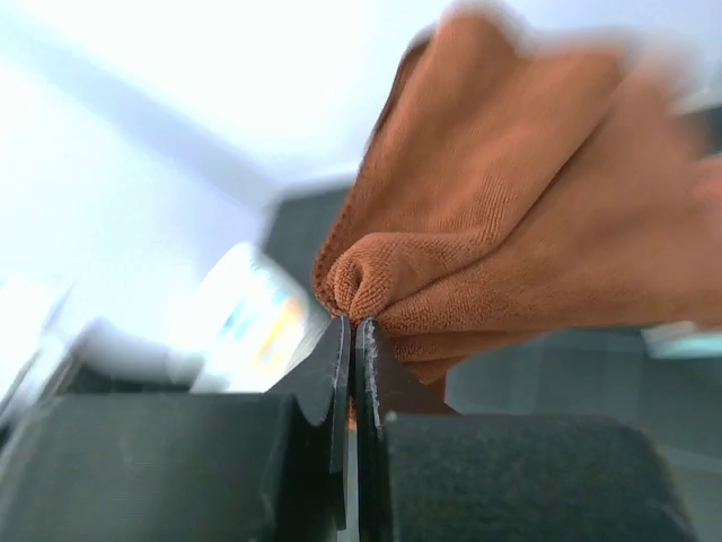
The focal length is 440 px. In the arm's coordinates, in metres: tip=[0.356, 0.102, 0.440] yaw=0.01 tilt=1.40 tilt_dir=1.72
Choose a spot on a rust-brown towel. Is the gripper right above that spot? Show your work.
Rust-brown towel: at (520, 206)
Spot straight below the gripper: (613, 440)
Gap right in the image ≈ 0.054 m, ignoring height (the point only appears left of the landing spot because of the viewpoint)
Gap up in the image ≈ 0.037 m
Image right, in the arm's axes = (cos(yaw), sin(yaw)) = (cos(0.01), sin(0.01)) = (1.000, 0.010)
Image up, in the arm's axes = (-sin(yaw), cos(yaw)) = (-0.010, 1.000)
Move = gap right * image right + gap up * image up = 0.054 * (1.000, 0.010) + 0.037 * (-0.010, 1.000) = (0.054, 0.038) m
Target = tip + move = (0.356, 0.102) + (0.054, 0.038) = (0.410, 0.140) m
Distance to move = sqrt(0.054^2 + 0.038^2) = 0.066 m
Lined up (within 0.02 m)? 0.066 >= 0.02, so no
